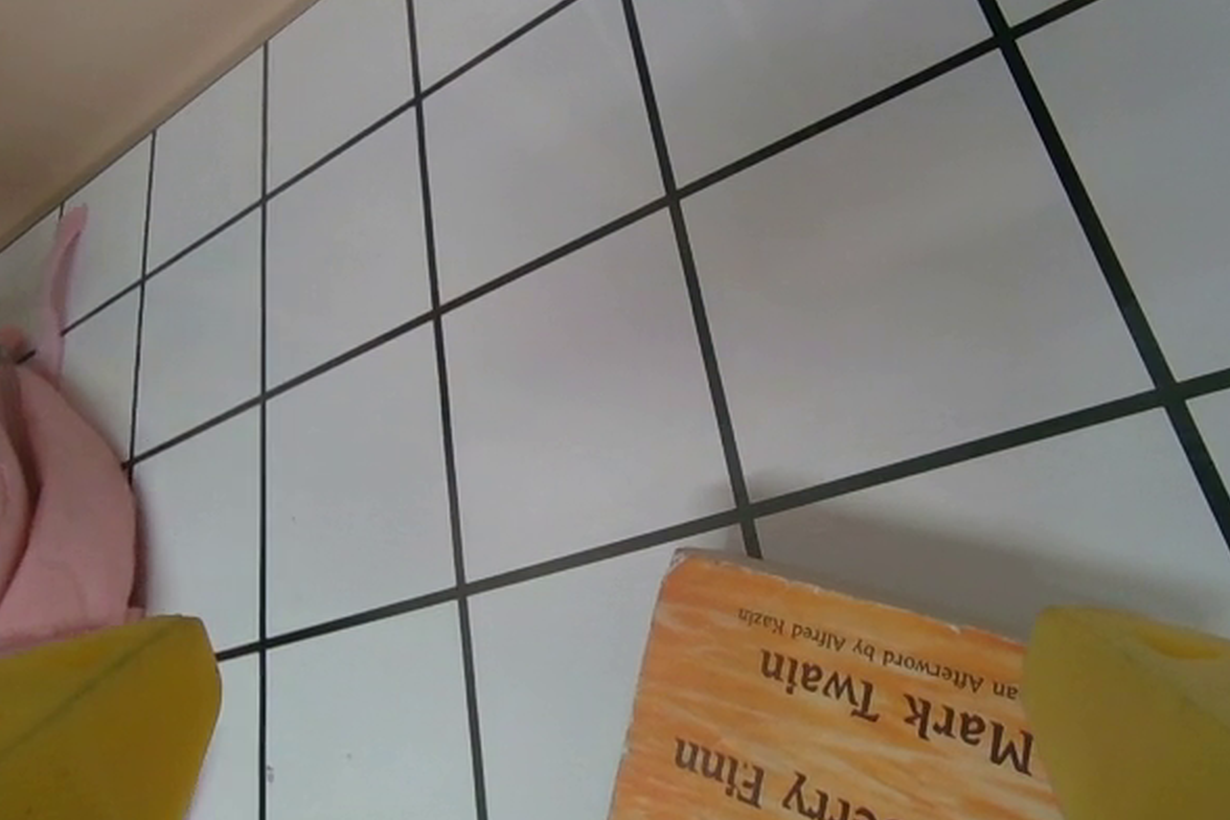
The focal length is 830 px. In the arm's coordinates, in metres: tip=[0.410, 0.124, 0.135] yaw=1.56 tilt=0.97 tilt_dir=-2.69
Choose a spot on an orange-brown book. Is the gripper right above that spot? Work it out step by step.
Orange-brown book: pixel (806, 712)
Spot straight below the gripper: (879, 658)
Offset right in the picture ≈ -0.016 m
Offset up in the picture ≈ -0.010 m
Picture right, in the arm's axes = (cos(yaw), sin(yaw)) = (cos(1.56), sin(1.56)) = (0.011, 1.000)
Picture up, in the arm's axes = (-sin(yaw), cos(yaw)) = (-1.000, 0.011)
Move = offset right × picture right + offset up × picture up = -0.016 × (0.011, 1.000) + (-0.010) × (-1.000, 0.011) = (0.010, -0.016) m
Target = tip + move = (0.410, 0.124) + (0.010, -0.016) = (0.420, 0.108) m
Length of the move = √(0.010² + (-0.016)²) = 0.019 m
Lined up (within 0.02 m)? 0.019 < 0.02, so yes
